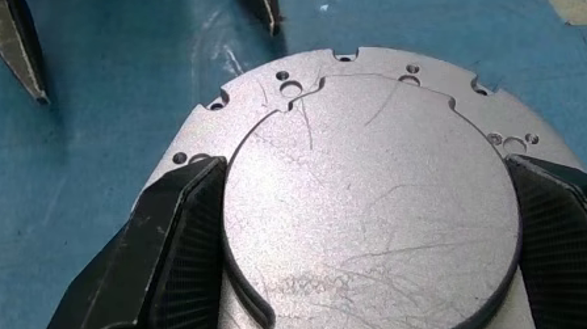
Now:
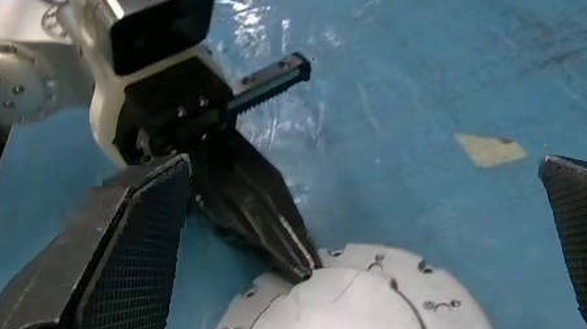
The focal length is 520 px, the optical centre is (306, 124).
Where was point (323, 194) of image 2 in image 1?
[362, 12]
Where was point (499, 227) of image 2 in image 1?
[586, 93]
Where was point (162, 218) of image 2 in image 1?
on the gripper
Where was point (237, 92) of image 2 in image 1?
moved
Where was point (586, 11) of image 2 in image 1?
out of view
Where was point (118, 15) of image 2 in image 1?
out of view
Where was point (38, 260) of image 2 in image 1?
on the gripper
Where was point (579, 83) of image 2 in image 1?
out of view
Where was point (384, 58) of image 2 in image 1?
out of view
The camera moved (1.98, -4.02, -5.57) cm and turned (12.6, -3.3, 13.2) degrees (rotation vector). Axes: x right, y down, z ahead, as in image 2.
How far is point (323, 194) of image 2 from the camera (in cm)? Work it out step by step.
In image 1: (362, 12)
Lens distortion: small
With the camera's turn undone = (362, 12) rotated by (-12.6, 3.3, -13.2) degrees = (377, 114)
Disparity in y = 114 - 194 = -80 px
Pixels from centre = 114 - 124 = -10 px
Depth = (focal length × move down - pixels from centre × move ahead) / disparity = (520 × (-4.02) - (-10) × (-5.57)) / (-80) = (-2090.4 - 55.7) / (-80) = -2146.1 / (-80) = 26.8 cm
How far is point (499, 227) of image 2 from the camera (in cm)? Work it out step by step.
In image 1: (586, 93)
Lens distortion: small
With the camera's turn undone = (586, 93) rotated by (-12.6, 3.3, -13.2) degrees = (623, 139)
Disparity in x = 623 - 499 = 124 px
Pixels from centre = 623 - 306 = 317 px
Depth = (focal length × move right - pixels from centre × move ahead) / disparity = (520 × 1.98 - 317 × (-5.57)) / 124 = (1029.6 - (-1765.69)) / 124 = 2795.29 / 124 = 22.5 cm
